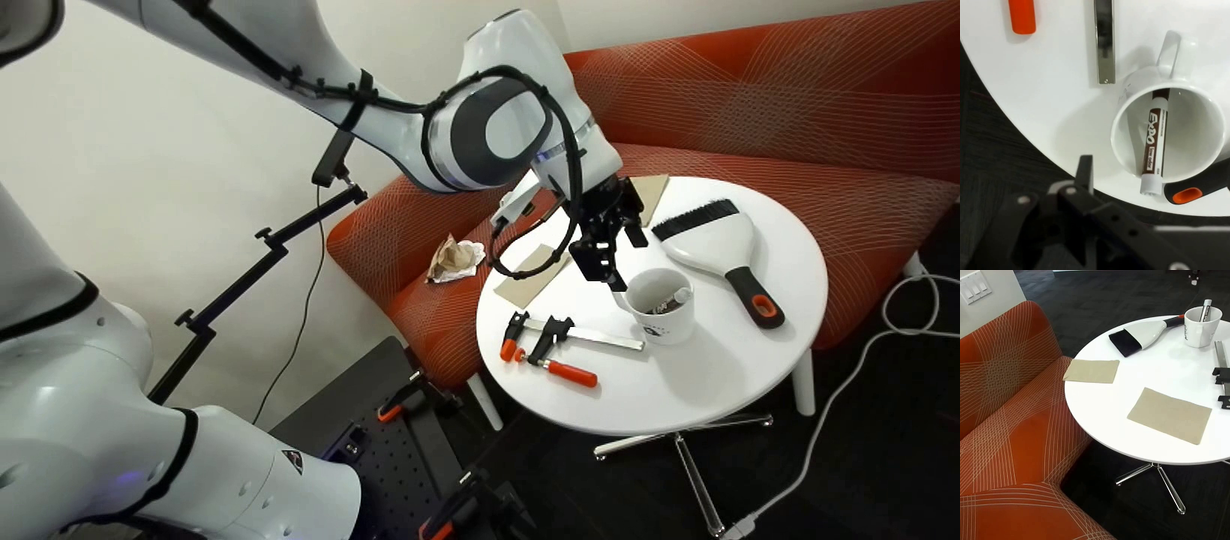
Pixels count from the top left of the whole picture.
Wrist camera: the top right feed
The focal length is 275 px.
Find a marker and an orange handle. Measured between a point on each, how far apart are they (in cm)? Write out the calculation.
Marker: pixel (1156, 135), depth: about 22.3 cm
Orange handle: pixel (1021, 17), depth: about 24.2 cm
Difference in the image plane: about 15.5 cm
Depth difference = 24.2 - 22.3 = 1.9 cm
Straight-line distance = sqrt(difference in the image plane^2 + depth difference^2) = sqrt(15.5^2 + 1.9^2) = 15.6 cm
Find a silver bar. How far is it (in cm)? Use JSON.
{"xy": [1106, 44], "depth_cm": 25.6}
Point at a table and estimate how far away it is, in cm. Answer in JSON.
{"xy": [1054, 56], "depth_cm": 27.7}
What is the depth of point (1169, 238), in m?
0.088
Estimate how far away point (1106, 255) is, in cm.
9.8
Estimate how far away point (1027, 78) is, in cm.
28.9
